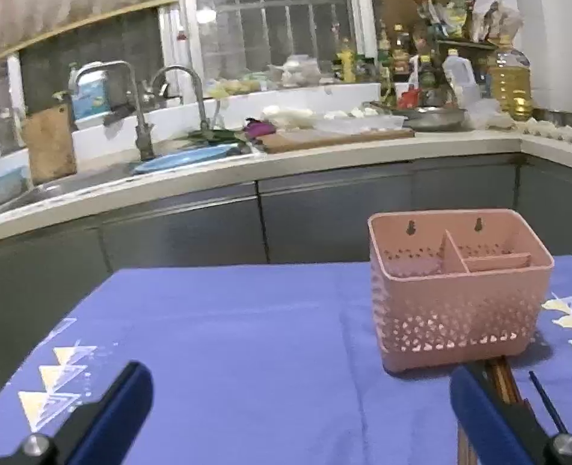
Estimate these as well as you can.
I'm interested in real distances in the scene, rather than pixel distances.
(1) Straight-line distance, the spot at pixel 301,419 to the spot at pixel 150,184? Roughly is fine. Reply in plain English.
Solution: Around 62cm, point to point.
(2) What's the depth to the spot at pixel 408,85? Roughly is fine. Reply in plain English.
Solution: 128cm, roughly.
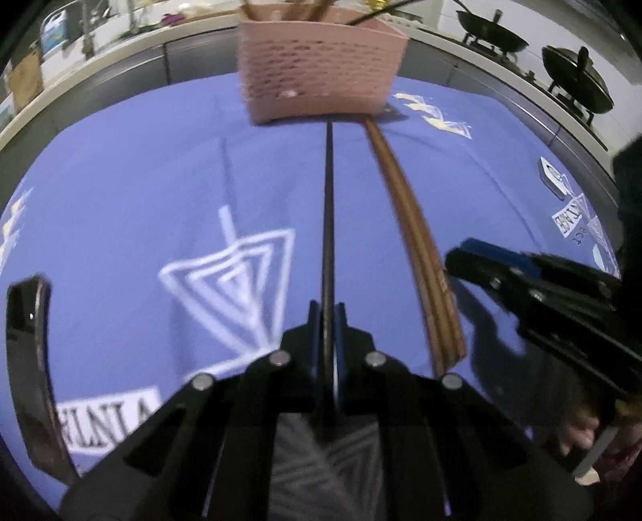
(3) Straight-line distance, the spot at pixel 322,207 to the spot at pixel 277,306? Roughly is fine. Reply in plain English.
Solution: Around 7cm, point to point.
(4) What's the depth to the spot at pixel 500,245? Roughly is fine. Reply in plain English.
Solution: 17cm, roughly.
